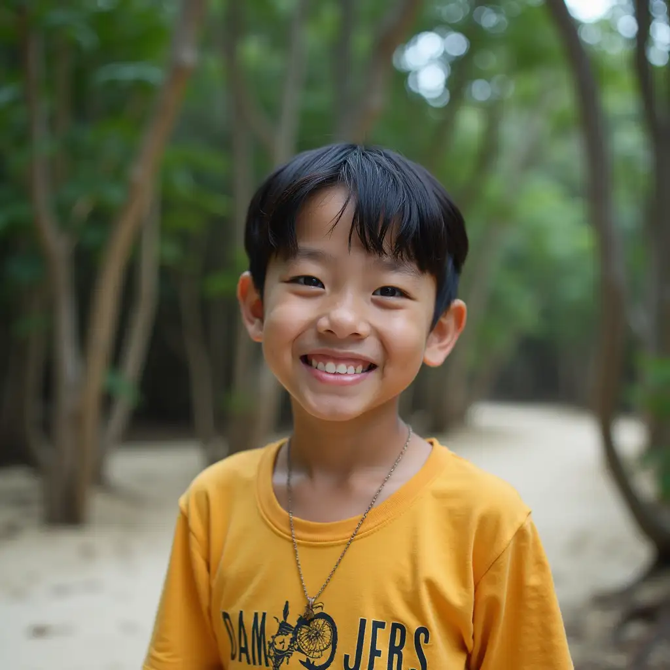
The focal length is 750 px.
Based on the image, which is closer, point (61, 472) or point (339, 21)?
point (61, 472)

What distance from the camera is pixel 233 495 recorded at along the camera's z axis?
3.86ft

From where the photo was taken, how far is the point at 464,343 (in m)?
12.0

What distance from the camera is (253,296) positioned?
122 centimetres

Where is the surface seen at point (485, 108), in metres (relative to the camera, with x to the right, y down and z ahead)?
(1.96, -2.95, 9.71)

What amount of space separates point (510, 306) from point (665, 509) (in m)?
9.17

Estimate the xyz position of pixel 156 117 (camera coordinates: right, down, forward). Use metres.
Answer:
(-0.97, -1.18, 4.05)

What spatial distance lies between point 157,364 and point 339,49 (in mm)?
7721

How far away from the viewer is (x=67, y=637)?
3.24 meters

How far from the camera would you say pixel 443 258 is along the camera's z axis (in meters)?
1.12

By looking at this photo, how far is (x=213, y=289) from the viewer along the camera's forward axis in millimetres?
6328

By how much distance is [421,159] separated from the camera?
8.98 meters

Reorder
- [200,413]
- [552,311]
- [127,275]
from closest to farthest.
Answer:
[200,413] < [127,275] < [552,311]

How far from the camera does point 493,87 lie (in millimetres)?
9461

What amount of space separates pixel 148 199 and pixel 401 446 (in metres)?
3.83

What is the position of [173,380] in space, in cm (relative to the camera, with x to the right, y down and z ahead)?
(-278, 78, 1281)

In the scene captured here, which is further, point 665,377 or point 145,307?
point 145,307

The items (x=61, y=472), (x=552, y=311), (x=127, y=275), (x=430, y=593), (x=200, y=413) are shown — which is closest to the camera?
(x=430, y=593)

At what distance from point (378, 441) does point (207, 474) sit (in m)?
0.29

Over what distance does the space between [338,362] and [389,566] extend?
29cm

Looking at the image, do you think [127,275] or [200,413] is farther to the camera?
[127,275]

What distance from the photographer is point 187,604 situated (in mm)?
1154

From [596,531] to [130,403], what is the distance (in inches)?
152
